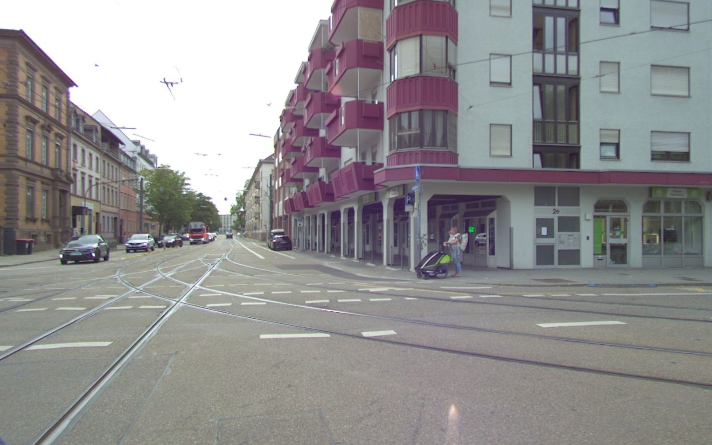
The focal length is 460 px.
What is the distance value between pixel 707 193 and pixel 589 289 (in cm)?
1242

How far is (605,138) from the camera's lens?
745 inches

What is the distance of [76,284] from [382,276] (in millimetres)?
9185

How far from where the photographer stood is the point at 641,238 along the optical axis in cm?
1896

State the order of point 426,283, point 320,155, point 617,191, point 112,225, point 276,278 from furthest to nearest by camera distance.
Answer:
point 112,225 > point 320,155 > point 617,191 > point 276,278 > point 426,283

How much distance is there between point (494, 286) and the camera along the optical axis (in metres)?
12.2

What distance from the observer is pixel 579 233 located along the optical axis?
18.6m

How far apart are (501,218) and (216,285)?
38.8ft

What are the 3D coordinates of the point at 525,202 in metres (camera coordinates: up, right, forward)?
(0.79, 6.83, 18.24)

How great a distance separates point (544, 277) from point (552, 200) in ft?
17.2

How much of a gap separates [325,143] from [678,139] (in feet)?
60.3

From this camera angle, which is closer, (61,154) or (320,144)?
(320,144)

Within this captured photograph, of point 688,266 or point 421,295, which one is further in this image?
point 688,266

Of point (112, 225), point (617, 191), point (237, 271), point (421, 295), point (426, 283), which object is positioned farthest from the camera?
point (112, 225)

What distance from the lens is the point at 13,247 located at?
3211cm

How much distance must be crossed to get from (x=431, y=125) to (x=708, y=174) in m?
11.5

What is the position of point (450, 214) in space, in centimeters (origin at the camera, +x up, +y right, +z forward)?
(39, 477, 2287)

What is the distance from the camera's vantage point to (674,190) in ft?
62.7

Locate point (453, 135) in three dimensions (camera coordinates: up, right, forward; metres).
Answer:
(3.26, 3.79, 17.63)

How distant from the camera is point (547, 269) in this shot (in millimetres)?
17834

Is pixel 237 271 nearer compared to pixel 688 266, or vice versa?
pixel 237 271

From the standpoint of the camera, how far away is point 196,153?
22440mm

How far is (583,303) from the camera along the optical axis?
9.04 m
